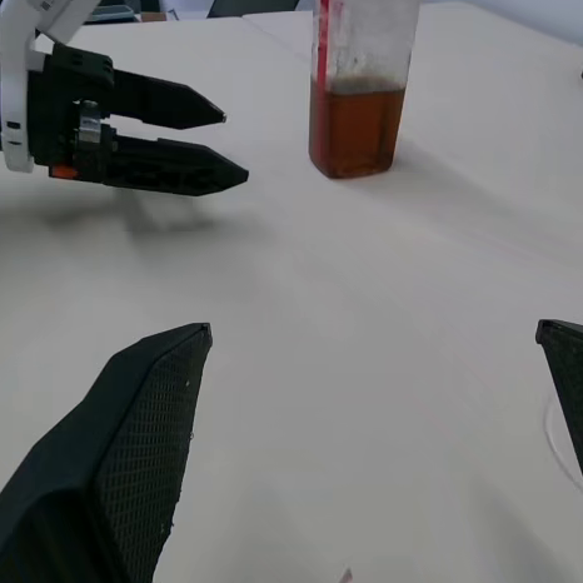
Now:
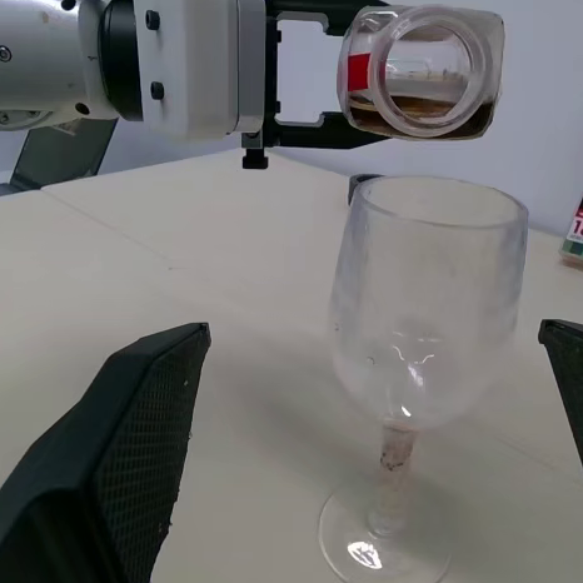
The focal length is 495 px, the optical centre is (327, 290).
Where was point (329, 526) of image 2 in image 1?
[561, 428]
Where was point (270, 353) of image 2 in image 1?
[488, 217]
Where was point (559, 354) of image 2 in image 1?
on the gripper
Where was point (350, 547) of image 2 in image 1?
out of view
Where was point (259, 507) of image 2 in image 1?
[473, 382]
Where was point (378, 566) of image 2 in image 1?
out of view
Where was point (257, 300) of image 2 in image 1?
[471, 159]
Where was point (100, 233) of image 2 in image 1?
[299, 64]
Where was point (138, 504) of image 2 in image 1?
on the gripper
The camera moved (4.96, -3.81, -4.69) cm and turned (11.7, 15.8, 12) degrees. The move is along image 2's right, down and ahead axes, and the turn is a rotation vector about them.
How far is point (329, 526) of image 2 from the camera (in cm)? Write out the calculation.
Same point in image 1: (561, 428)
Lens distortion: small
Without the rotation = (561, 428) rotated by (-11.7, -15.8, -12) degrees = (453, 487)
Disparity in x = 453 - 329 = 124 px
Pixels from centre = 453 - 327 = 126 px
Depth = (focal length * move right - pixels from centre * move ahead) / disparity = (495 * 4.96 - 126 * (-4.69)) / 124 = (2455.2 - (-590.94)) / 124 = 3046.14 / 124 = 24.6 cm
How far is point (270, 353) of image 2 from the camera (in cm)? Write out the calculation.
Same point in image 1: (488, 217)
Lens distortion: small
Without the rotation = (488, 217) rotated by (-11.7, -15.8, -12) degrees = (338, 303)
Disparity in x = 338 - 270 = 68 px
Pixels from centre = 338 - 327 = 11 px
Depth = (focal length * move right - pixels from centre * move ahead) / disparity = (495 * 4.96 - 11 * (-4.69)) / 68 = (2455.2 - (-51.59)) / 68 = 2506.79 / 68 = 36.9 cm
